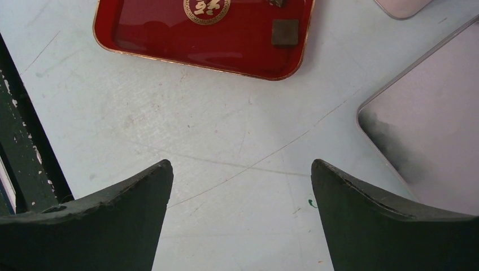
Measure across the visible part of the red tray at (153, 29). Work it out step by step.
Real size: about 23.5 cm
Edge pixels: (96, 40), (306, 40)
Apparent size = 306 - 96 = 210 px
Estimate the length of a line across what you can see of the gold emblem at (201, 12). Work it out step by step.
Real size: about 4.9 cm
Edge pixels: (185, 12), (226, 12)
Apparent size = 226 - 185 = 41 px
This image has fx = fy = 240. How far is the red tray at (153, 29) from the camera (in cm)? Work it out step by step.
Distance = focal length * real size / apparent size = 240 * 23.5 / 210 = 26.9 cm
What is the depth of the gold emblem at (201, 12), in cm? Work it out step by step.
Distance = focal length * real size / apparent size = 240 * 4.9 / 41 = 28.7 cm
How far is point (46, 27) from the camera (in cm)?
30.6
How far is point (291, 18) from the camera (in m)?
0.272
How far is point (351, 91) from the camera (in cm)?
26.5
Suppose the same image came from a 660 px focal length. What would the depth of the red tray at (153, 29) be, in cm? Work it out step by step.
Distance = focal length * real size / apparent size = 660 * 23.5 / 210 = 73.9 cm
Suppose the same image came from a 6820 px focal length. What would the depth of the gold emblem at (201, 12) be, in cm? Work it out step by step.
Distance = focal length * real size / apparent size = 6820 * 4.9 / 41 = 815.1 cm
